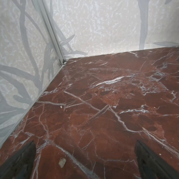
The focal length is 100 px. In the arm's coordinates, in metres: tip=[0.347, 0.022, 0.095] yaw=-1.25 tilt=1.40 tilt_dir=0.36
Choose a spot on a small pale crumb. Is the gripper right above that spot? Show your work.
Small pale crumb: pixel (62, 161)
Going straight down, the gripper lands at: (97, 177)
Error right in the image ≈ -0.058 m
Error up in the image ≈ 0.023 m
Image right, in the arm's axes = (cos(yaw), sin(yaw)) = (cos(-1.25), sin(-1.25)) = (0.315, -0.949)
Image up, in the arm's axes = (-sin(yaw), cos(yaw)) = (0.949, 0.315)
Move = error right · image right + error up · image up = -0.058 · (0.315, -0.949) + 0.023 · (0.949, 0.315) = (0.004, 0.062) m
Target = tip + move = (0.347, 0.022) + (0.004, 0.062) = (0.351, 0.084) m
Distance to move = √(0.004² + 0.062²) = 0.062 m
Lined up (within 0.02 m)? 0.062 ≥ 0.02, so no
